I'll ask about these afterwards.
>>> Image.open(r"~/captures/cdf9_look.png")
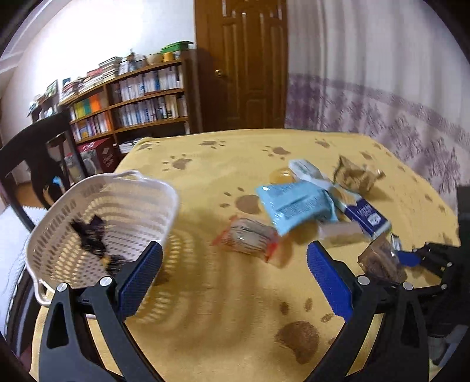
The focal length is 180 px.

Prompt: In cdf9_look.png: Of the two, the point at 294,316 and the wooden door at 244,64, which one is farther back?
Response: The wooden door at 244,64 is the farther one.

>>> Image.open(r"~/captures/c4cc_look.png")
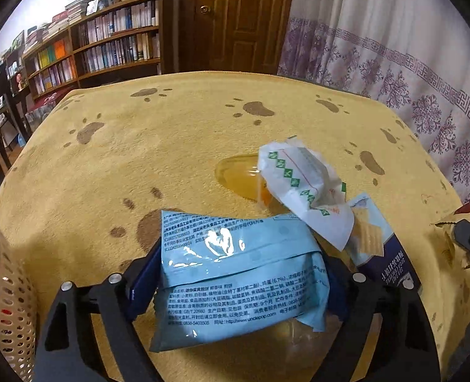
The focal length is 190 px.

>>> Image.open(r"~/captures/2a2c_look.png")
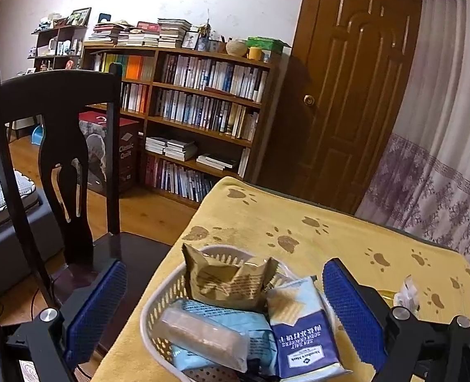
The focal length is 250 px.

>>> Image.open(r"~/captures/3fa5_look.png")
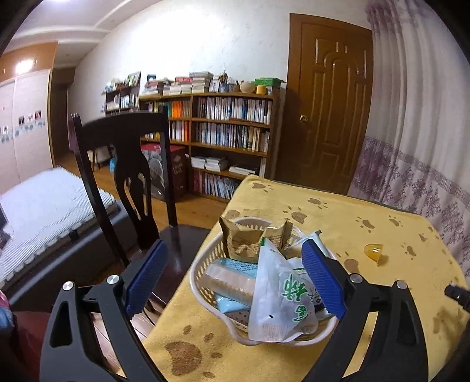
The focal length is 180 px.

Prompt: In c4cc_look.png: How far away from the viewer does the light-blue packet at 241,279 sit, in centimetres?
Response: It's roughly 7.8 cm from the lens.

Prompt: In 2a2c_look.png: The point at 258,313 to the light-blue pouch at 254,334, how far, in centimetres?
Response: I'd say 3.7 cm.

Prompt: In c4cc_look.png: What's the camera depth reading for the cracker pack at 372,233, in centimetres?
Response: About 11.9 cm from the camera.

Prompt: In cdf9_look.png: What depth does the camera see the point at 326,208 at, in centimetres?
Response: Close to 20.8 cm.

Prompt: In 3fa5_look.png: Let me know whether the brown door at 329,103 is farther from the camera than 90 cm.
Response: yep

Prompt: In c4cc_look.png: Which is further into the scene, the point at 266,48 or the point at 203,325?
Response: the point at 266,48

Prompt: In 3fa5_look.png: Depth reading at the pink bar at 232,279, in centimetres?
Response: I'd say 16.1 cm.

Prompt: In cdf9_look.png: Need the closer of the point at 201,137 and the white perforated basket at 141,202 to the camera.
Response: The white perforated basket at 141,202, by the look of it.

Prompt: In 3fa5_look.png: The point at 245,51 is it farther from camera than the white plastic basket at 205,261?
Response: yep

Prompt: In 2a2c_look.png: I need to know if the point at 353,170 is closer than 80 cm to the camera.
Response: nope

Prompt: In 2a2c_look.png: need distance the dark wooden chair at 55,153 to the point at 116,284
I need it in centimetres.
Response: Close to 56.3 cm.

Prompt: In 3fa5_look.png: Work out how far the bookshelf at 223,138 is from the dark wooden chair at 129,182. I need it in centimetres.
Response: I'd say 127.8 cm.

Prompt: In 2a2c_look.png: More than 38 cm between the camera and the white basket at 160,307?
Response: nope

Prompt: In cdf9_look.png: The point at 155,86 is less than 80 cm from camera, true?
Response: nope

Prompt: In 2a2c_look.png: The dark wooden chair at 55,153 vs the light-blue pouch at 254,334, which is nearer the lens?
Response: Going with the light-blue pouch.

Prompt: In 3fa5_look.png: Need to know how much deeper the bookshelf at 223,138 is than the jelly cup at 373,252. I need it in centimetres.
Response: Something like 143.2 cm.

